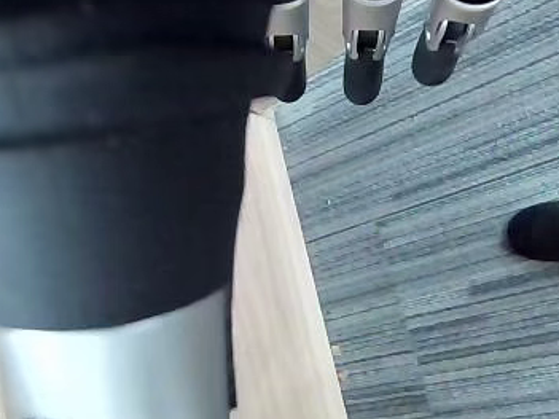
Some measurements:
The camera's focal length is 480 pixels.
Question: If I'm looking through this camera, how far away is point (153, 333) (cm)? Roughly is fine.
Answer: 6 cm from the camera.

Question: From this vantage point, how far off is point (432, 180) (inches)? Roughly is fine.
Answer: About 25 in from the camera.

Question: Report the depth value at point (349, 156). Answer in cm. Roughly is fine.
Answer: It's 70 cm away.

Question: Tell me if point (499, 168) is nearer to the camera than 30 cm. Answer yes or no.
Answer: No.

